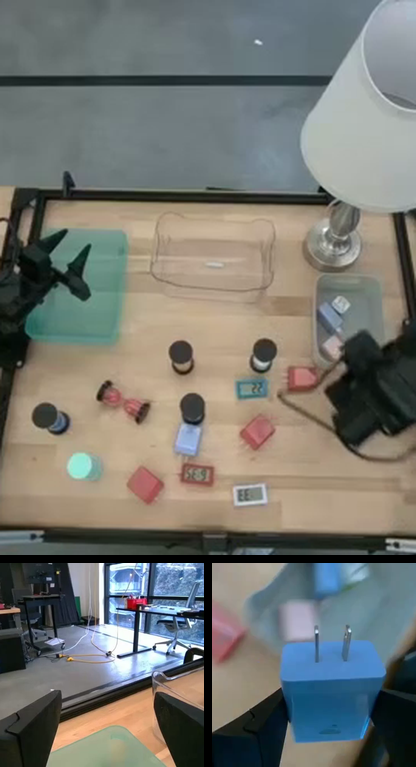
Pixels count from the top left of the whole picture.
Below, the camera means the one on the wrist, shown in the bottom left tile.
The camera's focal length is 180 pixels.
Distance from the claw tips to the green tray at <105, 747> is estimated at 138 millimeters.
